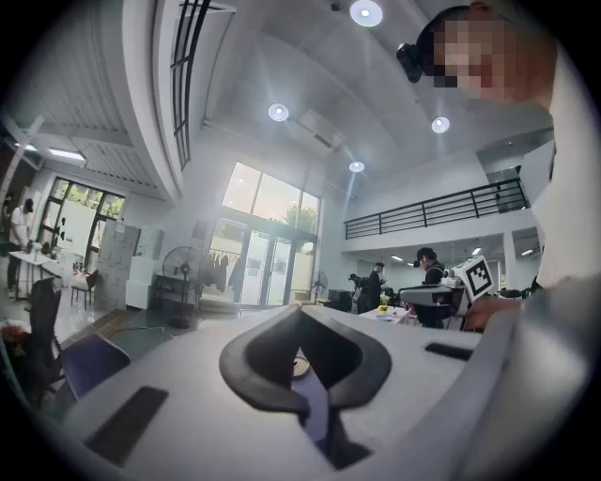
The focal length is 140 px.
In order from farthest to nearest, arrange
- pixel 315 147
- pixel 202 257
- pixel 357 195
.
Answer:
pixel 357 195
pixel 315 147
pixel 202 257

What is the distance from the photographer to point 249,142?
6522 millimetres

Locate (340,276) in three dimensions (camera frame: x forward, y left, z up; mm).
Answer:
(9307, -2432, -2724)

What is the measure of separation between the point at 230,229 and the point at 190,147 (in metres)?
4.542

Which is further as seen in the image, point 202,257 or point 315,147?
point 315,147

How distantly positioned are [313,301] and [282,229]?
476.1cm

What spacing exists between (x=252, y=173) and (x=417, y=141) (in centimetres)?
947.4

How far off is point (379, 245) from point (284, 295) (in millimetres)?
6352

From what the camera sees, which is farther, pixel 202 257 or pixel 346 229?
pixel 346 229

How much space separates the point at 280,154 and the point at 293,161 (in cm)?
91.1

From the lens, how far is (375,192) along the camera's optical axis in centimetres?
886.0

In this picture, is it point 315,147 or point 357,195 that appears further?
point 357,195

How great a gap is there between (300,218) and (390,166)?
6.648 metres

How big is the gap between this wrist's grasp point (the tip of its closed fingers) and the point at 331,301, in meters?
9.050

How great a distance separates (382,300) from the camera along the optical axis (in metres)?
3.931

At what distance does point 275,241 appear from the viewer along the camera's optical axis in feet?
26.252

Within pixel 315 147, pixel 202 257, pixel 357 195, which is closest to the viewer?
pixel 202 257

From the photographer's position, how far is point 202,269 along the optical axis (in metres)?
5.040

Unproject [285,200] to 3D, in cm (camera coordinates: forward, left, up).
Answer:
(869.3, 119.2, 230.1)

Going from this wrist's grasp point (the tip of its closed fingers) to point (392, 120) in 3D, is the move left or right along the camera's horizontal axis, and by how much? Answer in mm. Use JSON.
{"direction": "right", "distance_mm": 4254}

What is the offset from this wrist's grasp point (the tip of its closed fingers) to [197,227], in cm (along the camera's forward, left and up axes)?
(517.9, 467.5, 45.2)

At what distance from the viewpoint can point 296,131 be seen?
6.446m

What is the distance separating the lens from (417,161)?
6525 millimetres

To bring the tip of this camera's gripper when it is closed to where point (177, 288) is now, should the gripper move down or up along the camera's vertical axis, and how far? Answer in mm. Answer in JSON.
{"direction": "down", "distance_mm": 1952}

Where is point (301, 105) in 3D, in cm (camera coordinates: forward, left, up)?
(520.2, 14.0, 615.5)

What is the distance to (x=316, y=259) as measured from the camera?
8.831 meters

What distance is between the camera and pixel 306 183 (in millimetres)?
9324
